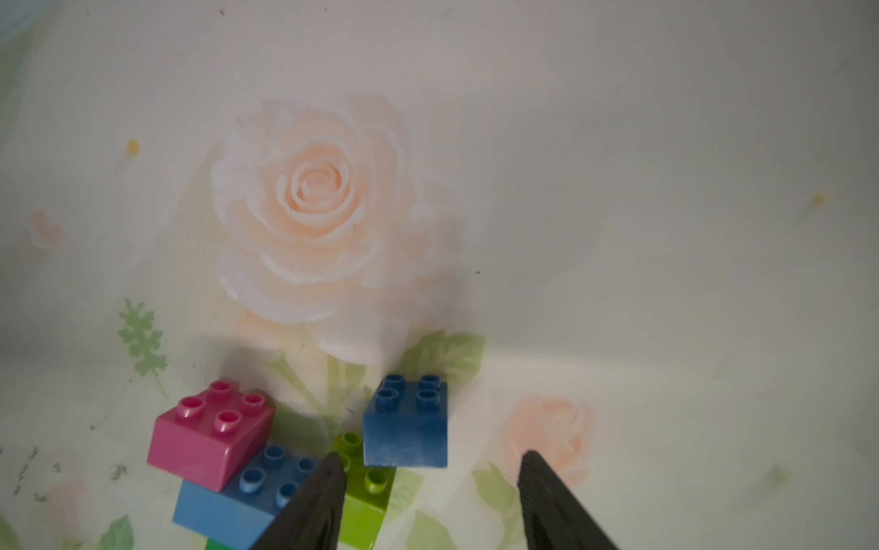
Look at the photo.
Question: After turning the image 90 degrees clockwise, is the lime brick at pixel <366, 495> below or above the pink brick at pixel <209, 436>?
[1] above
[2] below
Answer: [2]

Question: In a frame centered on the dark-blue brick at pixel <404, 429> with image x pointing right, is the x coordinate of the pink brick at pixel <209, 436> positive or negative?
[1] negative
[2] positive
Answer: [1]

